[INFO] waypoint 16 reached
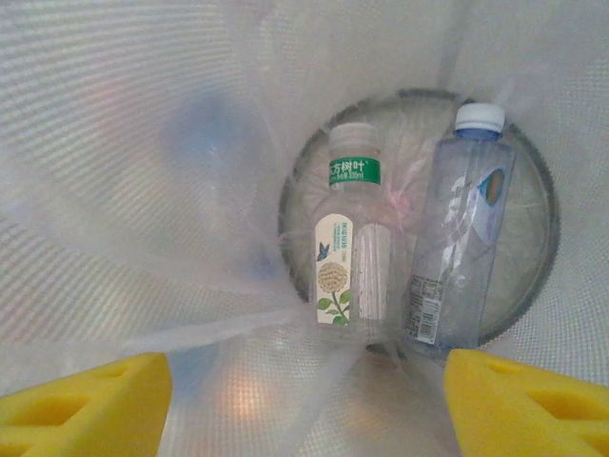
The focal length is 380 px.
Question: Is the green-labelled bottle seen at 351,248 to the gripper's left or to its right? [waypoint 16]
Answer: right

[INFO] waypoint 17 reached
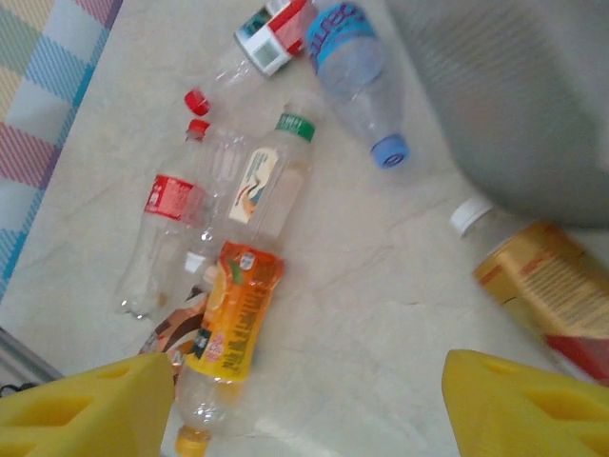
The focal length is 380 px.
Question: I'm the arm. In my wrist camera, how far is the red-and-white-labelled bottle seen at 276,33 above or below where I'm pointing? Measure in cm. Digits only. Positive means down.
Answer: -8.5

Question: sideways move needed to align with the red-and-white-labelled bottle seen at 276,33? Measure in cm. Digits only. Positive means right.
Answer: -3.0

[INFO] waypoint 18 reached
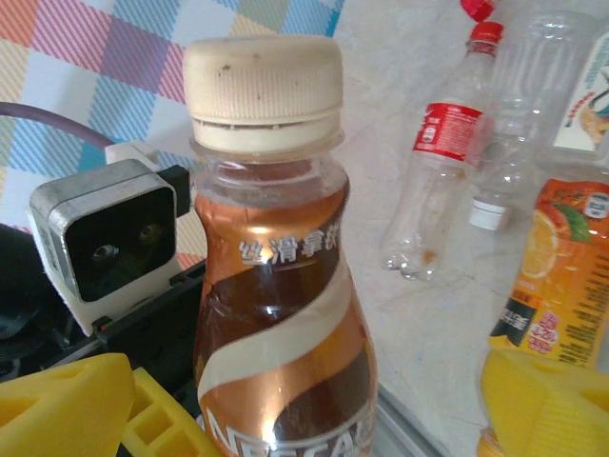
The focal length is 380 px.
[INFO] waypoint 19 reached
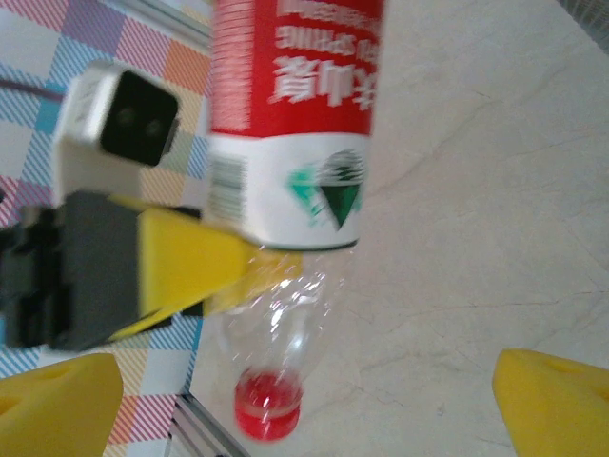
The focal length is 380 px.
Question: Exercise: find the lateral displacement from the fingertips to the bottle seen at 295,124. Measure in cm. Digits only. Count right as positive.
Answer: -0.3

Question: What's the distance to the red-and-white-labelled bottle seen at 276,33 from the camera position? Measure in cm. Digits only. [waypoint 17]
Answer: 41.3

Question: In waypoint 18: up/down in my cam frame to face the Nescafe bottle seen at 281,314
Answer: up

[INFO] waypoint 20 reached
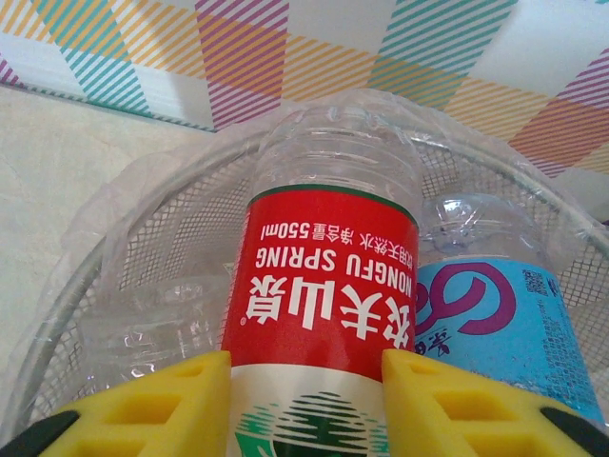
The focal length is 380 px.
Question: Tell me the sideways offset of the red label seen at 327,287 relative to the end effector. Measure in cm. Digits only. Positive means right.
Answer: 0.5

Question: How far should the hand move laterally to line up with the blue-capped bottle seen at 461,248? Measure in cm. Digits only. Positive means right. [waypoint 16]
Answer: 11.0

